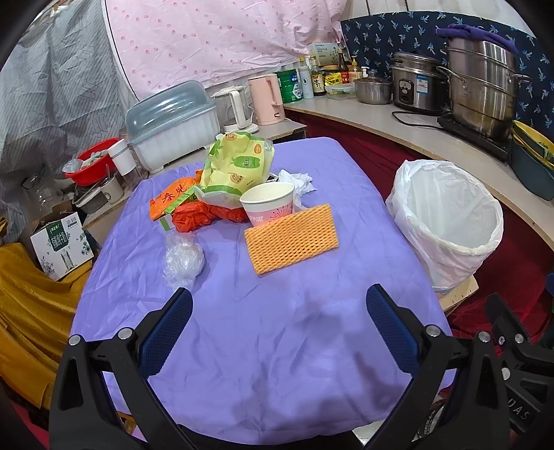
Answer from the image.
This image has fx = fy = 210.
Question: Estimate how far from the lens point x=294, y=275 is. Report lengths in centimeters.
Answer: 29.9 cm

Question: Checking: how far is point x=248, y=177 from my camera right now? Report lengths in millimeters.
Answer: 310 mm

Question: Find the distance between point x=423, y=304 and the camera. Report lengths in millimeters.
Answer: 224 mm

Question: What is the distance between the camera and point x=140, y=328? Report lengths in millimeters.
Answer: 69 mm

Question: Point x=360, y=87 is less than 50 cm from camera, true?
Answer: no

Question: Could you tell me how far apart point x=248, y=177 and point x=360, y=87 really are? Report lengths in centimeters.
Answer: 84.4 cm

